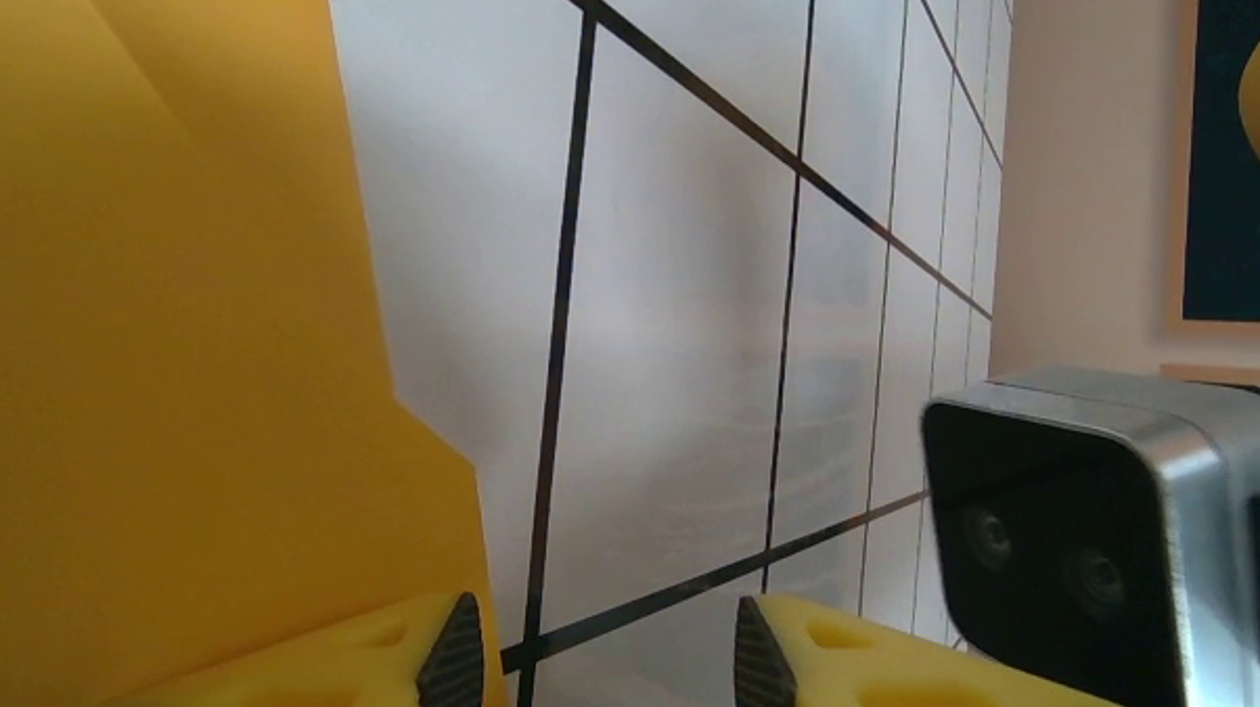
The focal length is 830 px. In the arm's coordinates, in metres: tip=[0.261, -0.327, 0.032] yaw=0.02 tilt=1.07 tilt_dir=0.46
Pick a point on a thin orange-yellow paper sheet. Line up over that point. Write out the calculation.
Thin orange-yellow paper sheet: at (183, 469)
Going straight down, the gripper lands at: (467, 593)
Gap right in the picture ≈ -0.037 m
Gap up in the picture ≈ 0.024 m
Picture right, in the arm's axes = (cos(yaw), sin(yaw)) = (cos(0.02), sin(0.02)) = (1.000, 0.020)
Picture up, in the arm's axes = (-sin(yaw), cos(yaw)) = (-0.020, 1.000)
Move = gap right × picture right + gap up × picture up = -0.037 × (1.000, 0.020) + 0.024 × (-0.020, 1.000) = (-0.037, 0.023) m
Goal = tip + move = (0.261, -0.327) + (-0.037, 0.023) = (0.224, -0.304) m
Distance to move = √((-0.037)² + 0.023²) = 0.044 m
Lined up to begin with (within 0.02 m)? 0.044 ≥ 0.02, so no
